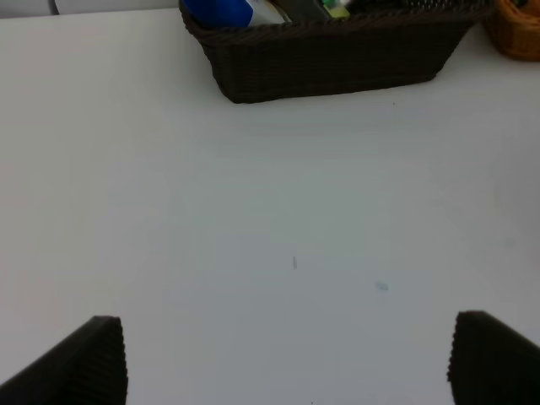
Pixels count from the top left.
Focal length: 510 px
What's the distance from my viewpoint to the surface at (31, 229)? The depth at the surface at (31, 229) is 44.0cm.
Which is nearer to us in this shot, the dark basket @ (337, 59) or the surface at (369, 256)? Of the two, the dark basket @ (337, 59) and the surface at (369, 256), the one nearest the camera is the surface at (369, 256).
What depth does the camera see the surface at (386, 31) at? Looking through the camera, the surface at (386, 31) is about 48.4cm away.
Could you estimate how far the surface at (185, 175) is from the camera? The photo places the surface at (185, 175) at a depth of 48.1cm.
